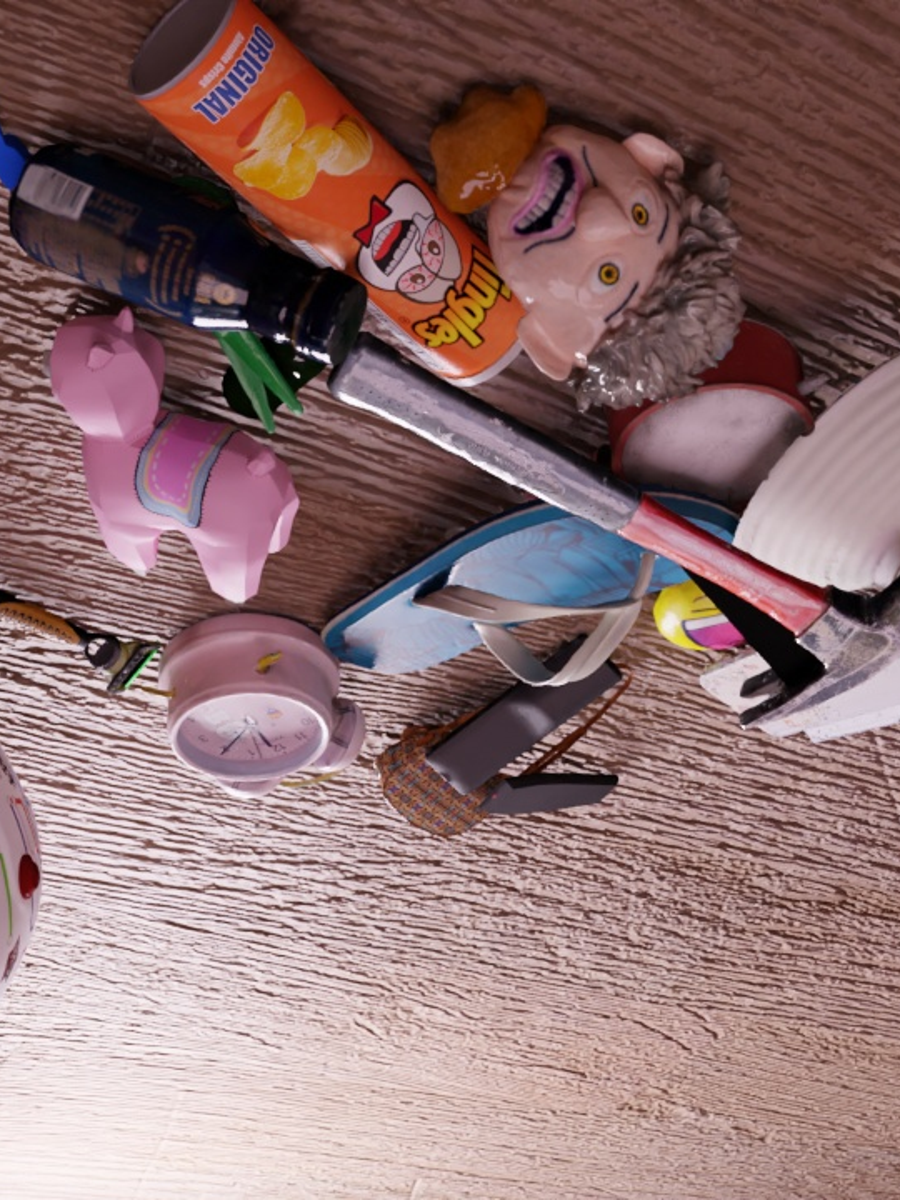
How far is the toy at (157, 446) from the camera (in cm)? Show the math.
Endpoints: (56, 332), (280, 550)
True size ≈ 16.2 cm
Size in pixels = √((280 − 56)² + (550 − 332)²) = 313 px
Focal length ≈ 1530 px
Distance = focal length × true size / size in pixels = 1530 × 16.2 / 313 = 79.2 cm
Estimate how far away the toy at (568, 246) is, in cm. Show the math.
Endpoints: (584, 126), (584, 409)
True size ≈ 13.1 cm
Size in pixels = 409 − 126 = 283 px
Distance = focal length × true size / size in pixels = 1530 × 13.1 / 283 = 70.8 cm
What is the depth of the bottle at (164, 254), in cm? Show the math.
Endpoints: (15, 186), (359, 334)
True size ≈ 16.6 cm
Size in pixels = √((359 − 15)² + (334 − 186)²) = 374 px
Distance = focal length × true size / size in pixels = 1530 × 16.6 / 374 = 67.9 cm
